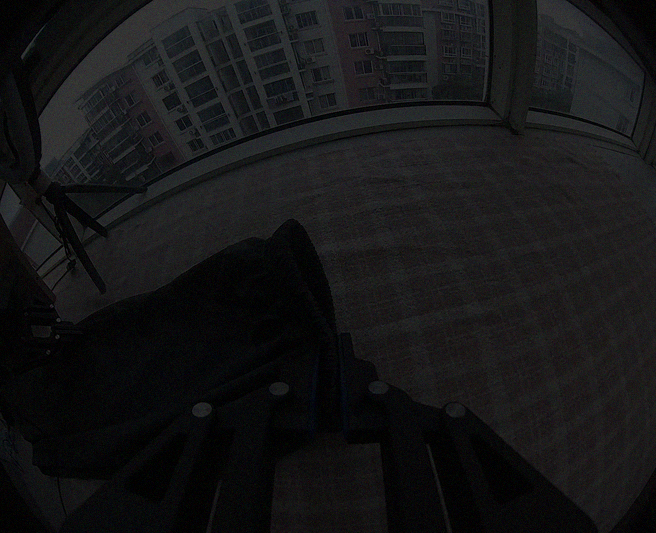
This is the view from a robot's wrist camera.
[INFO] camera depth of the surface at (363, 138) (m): 0.300
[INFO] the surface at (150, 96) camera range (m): 0.223
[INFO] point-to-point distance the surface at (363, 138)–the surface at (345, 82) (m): 0.088
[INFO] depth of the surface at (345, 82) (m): 0.270
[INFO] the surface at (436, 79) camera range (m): 0.260
